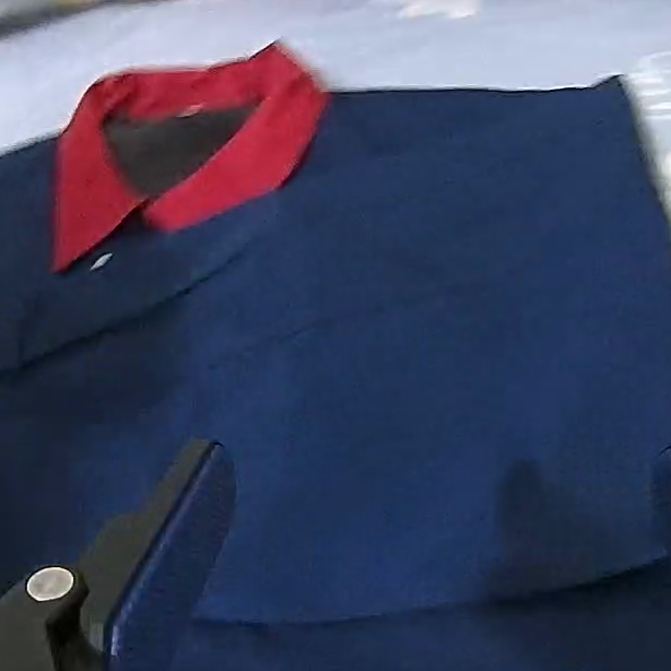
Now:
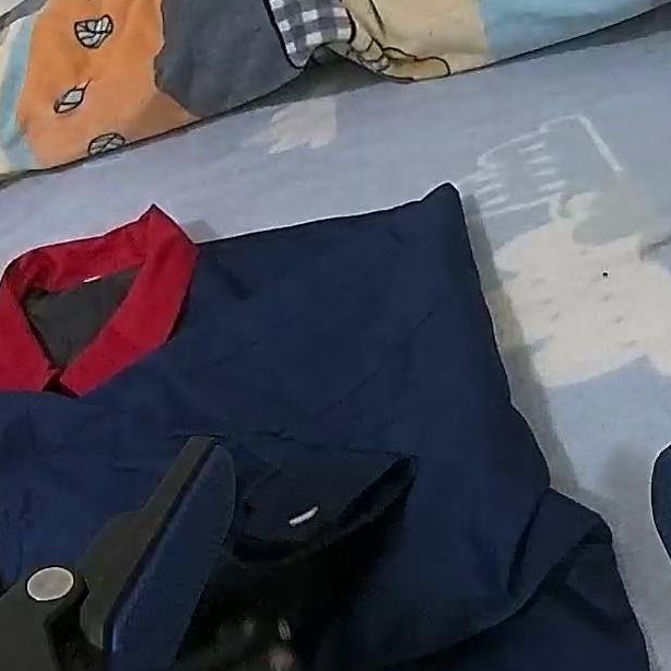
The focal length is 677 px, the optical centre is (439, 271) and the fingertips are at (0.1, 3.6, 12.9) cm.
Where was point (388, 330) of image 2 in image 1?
[553, 213]
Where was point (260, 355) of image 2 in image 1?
[400, 217]
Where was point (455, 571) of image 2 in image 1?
[619, 490]
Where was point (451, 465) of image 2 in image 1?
[621, 372]
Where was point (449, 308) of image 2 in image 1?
[622, 203]
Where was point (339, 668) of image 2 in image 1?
[475, 589]
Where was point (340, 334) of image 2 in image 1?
[496, 209]
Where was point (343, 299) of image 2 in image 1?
[500, 173]
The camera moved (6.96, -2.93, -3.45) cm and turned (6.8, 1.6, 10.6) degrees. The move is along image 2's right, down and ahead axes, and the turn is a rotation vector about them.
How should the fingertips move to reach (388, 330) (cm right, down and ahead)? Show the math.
Match in image 1: (553, 213)
Lens distortion: small
With the camera's turn undone = (553, 213) rotated by (-6.8, -1.6, -10.6) degrees = (528, 275)
Disparity in x = 528 − 388 = 140 px
Pixels from centre = 528 − 439 = 89 px
Depth = (focal length × move right − pixels from centre × move ahead) / disparity = (677 × 6.96 − 89 × (-3.45)) / 140 = (4711.92 − (-307.05)) / 140 = 5018.97 / 140 = 35.8 cm
Right of the camera = (x − centre x) × depth / focal length = (388 − 439) × 35.8 / 677 = -2.7 cm
Down from the camera = (y − centre y) × depth / focal length = (330 − 271) × 35.8 / 677 = 3.1 cm
Offset = (right, down, depth) − fingertips = (-2.7, 3.1, 35.8) − (0.1, 3.6, 12.9) = (-2.8, -0.5, 22.9) cm
Would the fingertips close on that exact spot? no
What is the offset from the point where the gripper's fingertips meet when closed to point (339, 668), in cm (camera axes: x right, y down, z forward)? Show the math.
Match in image 1: (475, 589)
Lens distortion: too large to triangulate
Depth ≈ 23.5 cm
Right of the camera ≈ -4.0 cm
Down from the camera ≈ 15.9 cm
Offset = (right, down, depth) − fingertips = (-4.0, 15.9, 23.5) − (0.1, 3.6, 12.9) = (-4.1, 12.3, 10.6) cm
Would the fingertips close on that exact spot? no
